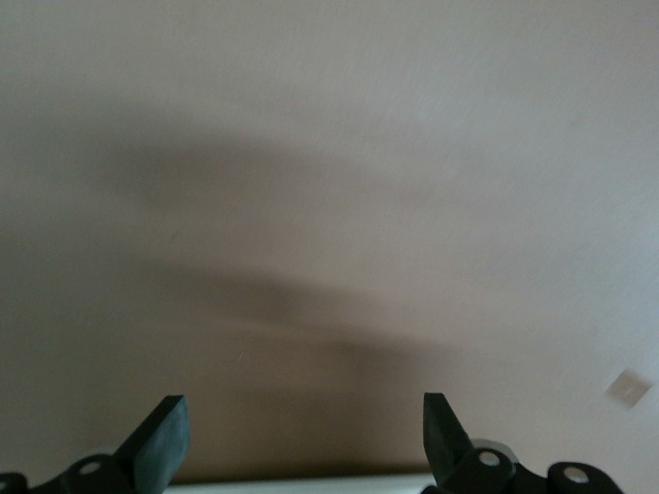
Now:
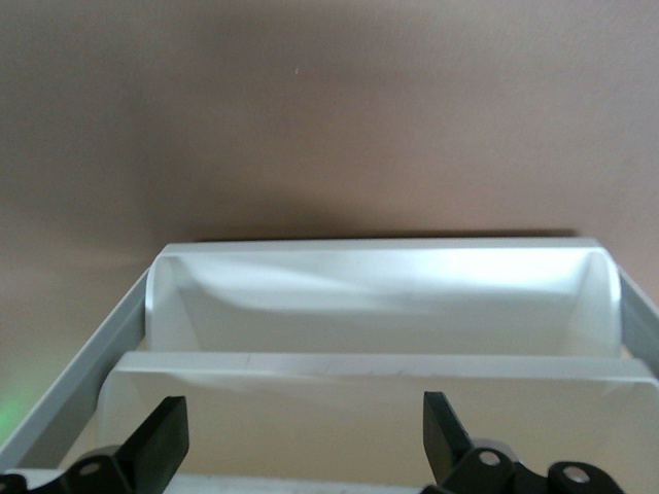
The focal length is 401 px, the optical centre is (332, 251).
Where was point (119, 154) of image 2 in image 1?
[66, 416]
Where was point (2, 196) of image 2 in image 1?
out of view
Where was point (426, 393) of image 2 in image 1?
on the gripper
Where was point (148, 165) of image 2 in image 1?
[92, 424]
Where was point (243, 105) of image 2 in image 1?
[189, 383]
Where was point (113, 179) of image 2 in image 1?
[52, 436]
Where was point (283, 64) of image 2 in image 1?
[226, 357]
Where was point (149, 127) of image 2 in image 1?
[102, 395]
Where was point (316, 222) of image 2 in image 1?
[242, 470]
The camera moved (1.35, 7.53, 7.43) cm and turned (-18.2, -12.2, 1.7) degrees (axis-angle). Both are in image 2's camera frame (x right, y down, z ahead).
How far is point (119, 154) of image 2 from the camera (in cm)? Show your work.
Same point in image 1: (66, 416)
Lens distortion: small
Corrected for the turn = (66, 416) rotated by (18.2, 12.2, -1.7) degrees = (191, 276)
Shift in y = 276 - 154 = 122 px
Pixels from centre = 276 - 251 = 25 px
Depth = (focal length · move down - pixels from centre · move ahead) / shift = (401 · 7.53 - 25 · 7.43) / 122 = (3019.53 - 185.75) / 122 = 2833.78 / 122 = 23.2 cm
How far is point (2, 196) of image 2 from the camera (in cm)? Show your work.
Same point in image 1: out of view, so can't triangulate
Estimated depth ≈ 24.9 cm
